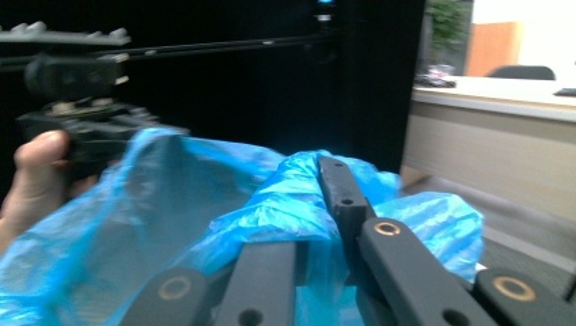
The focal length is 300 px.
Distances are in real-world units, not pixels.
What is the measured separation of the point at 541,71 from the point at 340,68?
1.594m

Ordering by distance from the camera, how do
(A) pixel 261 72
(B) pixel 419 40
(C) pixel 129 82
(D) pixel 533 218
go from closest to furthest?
(C) pixel 129 82, (B) pixel 419 40, (A) pixel 261 72, (D) pixel 533 218

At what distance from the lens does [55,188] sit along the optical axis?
0.692 feet

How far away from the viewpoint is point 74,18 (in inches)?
39.43

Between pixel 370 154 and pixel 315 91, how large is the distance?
0.483 meters

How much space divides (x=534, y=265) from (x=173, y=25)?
194.0 centimetres

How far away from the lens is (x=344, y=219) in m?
0.077

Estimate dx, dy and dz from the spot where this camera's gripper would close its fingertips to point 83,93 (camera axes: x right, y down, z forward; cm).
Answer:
(-17.3, -6.2, 12.3)

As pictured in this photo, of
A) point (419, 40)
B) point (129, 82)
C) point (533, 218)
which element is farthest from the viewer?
point (533, 218)

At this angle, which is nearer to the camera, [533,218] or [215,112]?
[215,112]

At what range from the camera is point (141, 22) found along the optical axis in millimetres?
1128

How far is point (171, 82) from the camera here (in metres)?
1.246

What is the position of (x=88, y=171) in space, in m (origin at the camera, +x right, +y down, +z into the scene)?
(-0.148, 0.007, 0.218)

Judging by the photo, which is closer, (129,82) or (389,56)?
(129,82)

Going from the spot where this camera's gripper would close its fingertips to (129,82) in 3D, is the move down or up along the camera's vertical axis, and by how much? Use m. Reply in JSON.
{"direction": "up", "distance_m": 0.323}

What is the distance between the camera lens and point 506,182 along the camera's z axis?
57.55 inches

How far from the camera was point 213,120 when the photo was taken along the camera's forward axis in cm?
141.1

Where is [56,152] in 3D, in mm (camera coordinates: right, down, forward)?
(-152, -6, 193)

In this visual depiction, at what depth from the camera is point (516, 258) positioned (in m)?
1.429

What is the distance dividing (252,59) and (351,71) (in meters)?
0.541

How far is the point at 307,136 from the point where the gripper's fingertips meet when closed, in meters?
1.684

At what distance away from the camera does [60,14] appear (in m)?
0.977

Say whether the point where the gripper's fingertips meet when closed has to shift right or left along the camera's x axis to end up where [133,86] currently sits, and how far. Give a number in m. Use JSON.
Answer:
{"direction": "left", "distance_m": 0.620}

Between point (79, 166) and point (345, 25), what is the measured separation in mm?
1608

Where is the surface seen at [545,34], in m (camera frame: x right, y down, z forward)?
(2.914, -1.446, 3.319)

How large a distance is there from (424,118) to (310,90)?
0.693 metres

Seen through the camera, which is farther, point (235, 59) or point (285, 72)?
point (285, 72)
